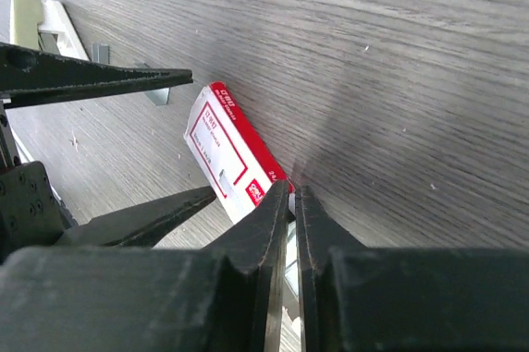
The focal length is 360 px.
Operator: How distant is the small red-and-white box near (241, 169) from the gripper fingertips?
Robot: ~30 mm
